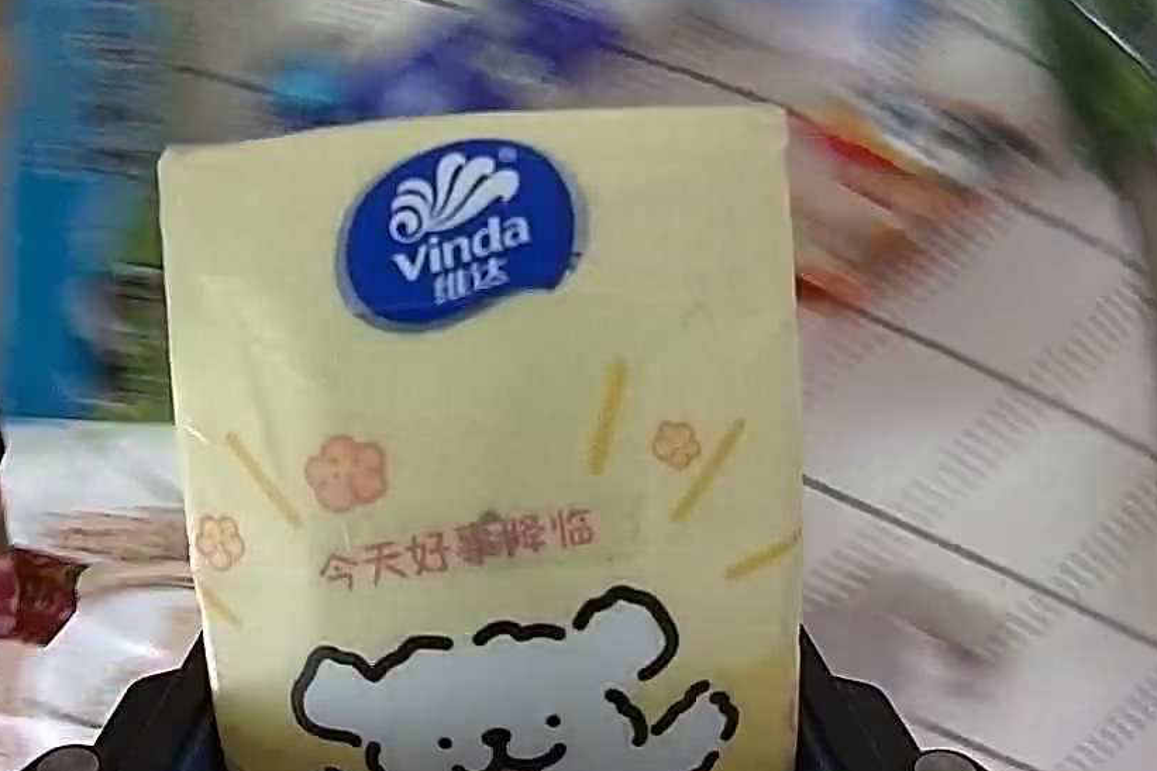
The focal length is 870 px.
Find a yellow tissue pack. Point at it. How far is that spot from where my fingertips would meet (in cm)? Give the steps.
Where the fingertips would meet: at (509, 613), depth ≈ 12.9 cm
Yellow tissue pack: at (491, 367), depth ≈ 8.3 cm
Ahead = object depth - fingertip depth = 8.3 - 12.9 = -4.6 cm
Right of the fingertips ≈ -0.2 cm
Down from the fingertips ≈ -3.7 cm
Total distance = sqrt(ahead^2 + right^2 + down^2) = sqrt((-4.6)^2 + (-0.2)^2 + (-3.7)^2) = 5.9 cm
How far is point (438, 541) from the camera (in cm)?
8.4
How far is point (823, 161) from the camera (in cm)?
24.5
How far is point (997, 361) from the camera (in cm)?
22.5
